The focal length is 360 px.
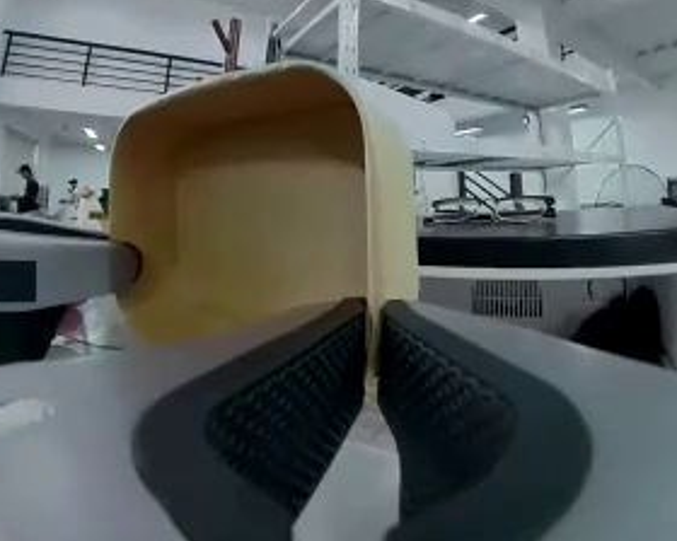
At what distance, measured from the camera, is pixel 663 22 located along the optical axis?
6.945ft

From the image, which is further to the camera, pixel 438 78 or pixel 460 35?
pixel 438 78

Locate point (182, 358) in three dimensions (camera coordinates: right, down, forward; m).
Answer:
(-0.034, 0.021, 0.084)

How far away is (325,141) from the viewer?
0.15m

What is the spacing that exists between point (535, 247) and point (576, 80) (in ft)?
6.13

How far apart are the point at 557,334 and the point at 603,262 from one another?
24.0 cm

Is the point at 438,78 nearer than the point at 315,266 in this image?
No

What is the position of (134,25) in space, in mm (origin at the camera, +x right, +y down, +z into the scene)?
(-3677, -3796, 4876)

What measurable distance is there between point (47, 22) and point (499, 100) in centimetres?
692.6

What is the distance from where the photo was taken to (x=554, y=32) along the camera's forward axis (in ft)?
7.02

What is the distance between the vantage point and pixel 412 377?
0.344 feet

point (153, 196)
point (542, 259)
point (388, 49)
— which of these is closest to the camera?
point (153, 196)

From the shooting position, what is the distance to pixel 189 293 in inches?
7.81

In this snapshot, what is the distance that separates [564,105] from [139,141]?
2669mm

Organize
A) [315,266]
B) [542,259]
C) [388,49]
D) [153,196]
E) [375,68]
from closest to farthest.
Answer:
1. [315,266]
2. [153,196]
3. [542,259]
4. [388,49]
5. [375,68]

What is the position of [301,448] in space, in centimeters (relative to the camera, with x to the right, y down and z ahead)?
(-1.0, 4.6, 9.8)

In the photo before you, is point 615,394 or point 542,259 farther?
point 542,259

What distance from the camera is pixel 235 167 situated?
0.567 feet

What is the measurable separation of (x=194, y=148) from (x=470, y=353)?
0.17 meters

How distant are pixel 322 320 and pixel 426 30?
1216 mm

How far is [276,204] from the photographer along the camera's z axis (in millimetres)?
165

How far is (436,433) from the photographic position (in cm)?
9.7

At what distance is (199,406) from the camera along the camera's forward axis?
0.07 m
